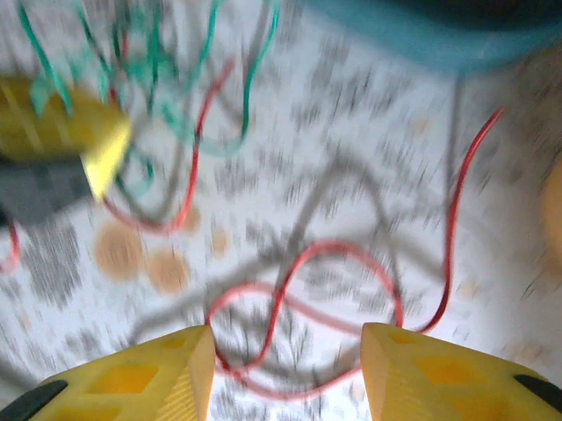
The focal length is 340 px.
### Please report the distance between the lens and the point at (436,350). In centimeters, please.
7.2 centimeters

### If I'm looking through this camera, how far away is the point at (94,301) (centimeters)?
23.8 centimeters

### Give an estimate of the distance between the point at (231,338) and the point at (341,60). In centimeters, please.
17.6 centimeters

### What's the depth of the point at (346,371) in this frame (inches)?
7.5 inches

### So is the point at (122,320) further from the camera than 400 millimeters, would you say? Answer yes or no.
no

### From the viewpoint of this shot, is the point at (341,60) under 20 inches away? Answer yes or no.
yes

